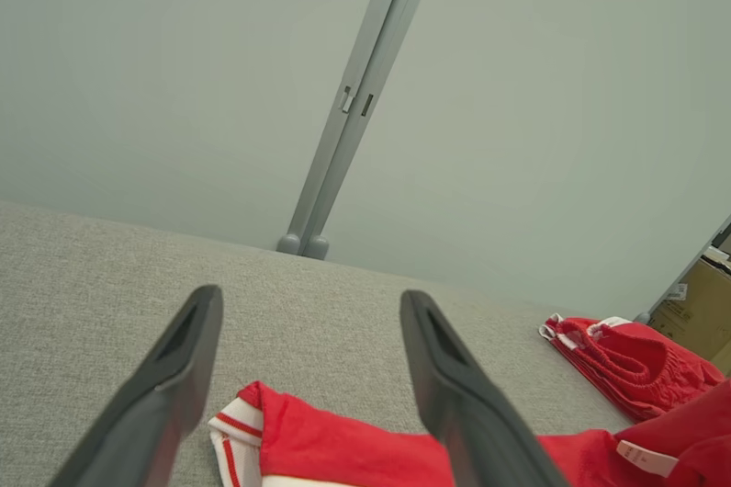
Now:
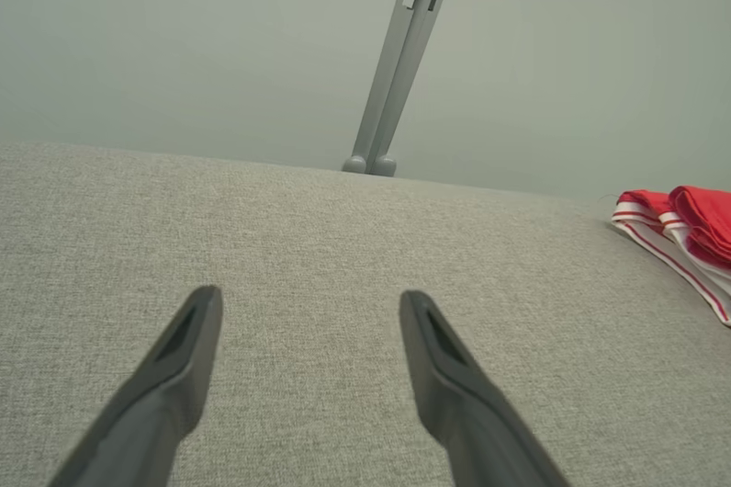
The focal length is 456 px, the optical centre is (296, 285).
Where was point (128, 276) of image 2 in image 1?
[28, 334]
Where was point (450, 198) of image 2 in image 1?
[358, 283]
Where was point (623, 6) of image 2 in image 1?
[527, 129]
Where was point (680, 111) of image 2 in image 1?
[579, 220]
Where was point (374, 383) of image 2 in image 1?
[249, 452]
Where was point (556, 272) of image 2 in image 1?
hidden
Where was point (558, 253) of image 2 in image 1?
hidden
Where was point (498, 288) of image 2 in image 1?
[384, 370]
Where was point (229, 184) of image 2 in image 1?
[150, 253]
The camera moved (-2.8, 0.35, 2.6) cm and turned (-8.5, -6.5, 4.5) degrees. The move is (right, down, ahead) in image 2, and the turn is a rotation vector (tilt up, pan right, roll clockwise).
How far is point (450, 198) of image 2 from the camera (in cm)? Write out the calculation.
Same point in image 1: (358, 283)
Lens distortion: small
Corrected for the turn = (358, 283) rotated by (8.5, 6.5, -4.5) degrees = (410, 207)
Disparity in x = 410 − 450 = -40 px
Pixels from centre = 410 − 296 = 114 px
Depth = (focal length × move right − pixels from centre × move ahead) ÷ disparity = (456 × (-2.8) − 114 × 2.6) ÷ (-40) = (-1276.8 − 296.4) ÷ (-40) = -1573.2 ÷ (-40) = 39.3 cm
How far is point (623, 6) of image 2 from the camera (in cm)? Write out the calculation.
Same point in image 1: (527, 129)
Lens distortion: too large to triangulate
Depth ≈ 60.8 cm
